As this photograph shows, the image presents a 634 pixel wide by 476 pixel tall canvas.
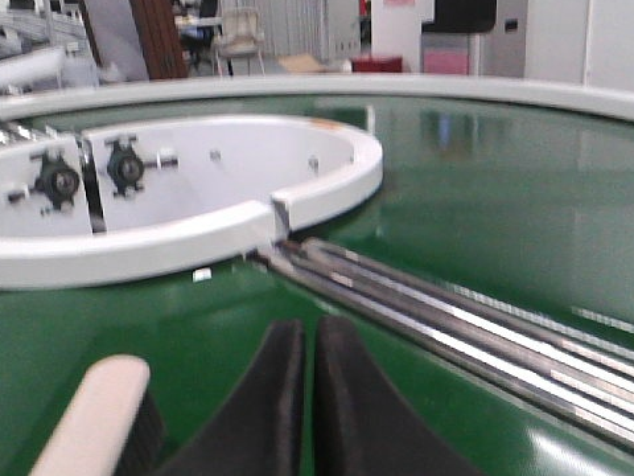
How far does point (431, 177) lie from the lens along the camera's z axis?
2.875 ft

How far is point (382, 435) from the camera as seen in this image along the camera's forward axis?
0.081m

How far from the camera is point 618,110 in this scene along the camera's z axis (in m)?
1.136

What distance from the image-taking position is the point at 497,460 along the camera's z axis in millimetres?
365

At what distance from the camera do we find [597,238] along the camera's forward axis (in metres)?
0.656

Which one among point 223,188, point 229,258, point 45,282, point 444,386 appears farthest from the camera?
point 223,188

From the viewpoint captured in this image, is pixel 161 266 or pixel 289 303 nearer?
pixel 289 303

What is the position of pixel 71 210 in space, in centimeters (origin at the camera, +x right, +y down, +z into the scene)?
(-39.5, -4.4, 105.1)

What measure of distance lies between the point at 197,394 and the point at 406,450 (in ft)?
1.260

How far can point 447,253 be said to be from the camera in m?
0.643

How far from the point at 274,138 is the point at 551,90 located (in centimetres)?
57.4

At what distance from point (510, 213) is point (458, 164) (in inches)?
8.26

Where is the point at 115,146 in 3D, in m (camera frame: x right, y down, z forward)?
(-0.336, -0.153, 1.081)

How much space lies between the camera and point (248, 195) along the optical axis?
3.723 feet

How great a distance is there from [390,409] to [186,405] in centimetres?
36.7

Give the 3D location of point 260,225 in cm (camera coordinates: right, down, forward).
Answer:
(-5.6, -1.3, 65.6)

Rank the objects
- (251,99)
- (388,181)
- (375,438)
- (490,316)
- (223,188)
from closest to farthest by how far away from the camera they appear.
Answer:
(375,438), (490,316), (388,181), (223,188), (251,99)

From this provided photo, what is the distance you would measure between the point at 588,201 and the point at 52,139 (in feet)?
2.586

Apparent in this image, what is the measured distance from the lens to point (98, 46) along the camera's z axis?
227.9 cm

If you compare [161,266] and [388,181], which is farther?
[388,181]

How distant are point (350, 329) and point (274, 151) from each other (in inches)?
39.44

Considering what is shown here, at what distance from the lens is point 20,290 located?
1.976 feet

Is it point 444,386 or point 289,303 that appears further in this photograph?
point 289,303
